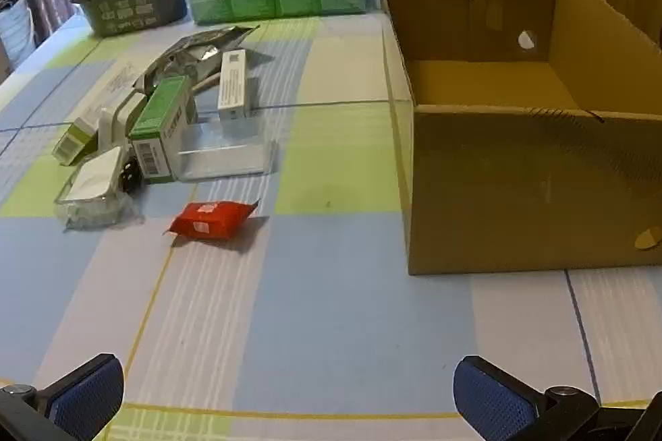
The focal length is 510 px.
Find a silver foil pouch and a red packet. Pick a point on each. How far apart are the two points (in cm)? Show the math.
Silver foil pouch: at (195, 53), depth ≈ 56.5 cm
Red packet: at (210, 218), depth ≈ 37.7 cm
Offset in the image plane ≈ 21.0 cm
Depth offset = 56.5 − 37.7 = 18.8 cm
Straight-line distance = √(offset in the image plane² + depth offset²) = √(21.0² + 18.8²) = 28.2 cm
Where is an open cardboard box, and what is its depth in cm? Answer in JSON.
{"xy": [541, 124], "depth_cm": 24.9}
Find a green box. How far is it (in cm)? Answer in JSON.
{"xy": [160, 127], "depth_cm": 42.9}
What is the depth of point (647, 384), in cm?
25.2
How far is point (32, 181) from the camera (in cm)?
49.9
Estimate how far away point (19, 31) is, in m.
1.513
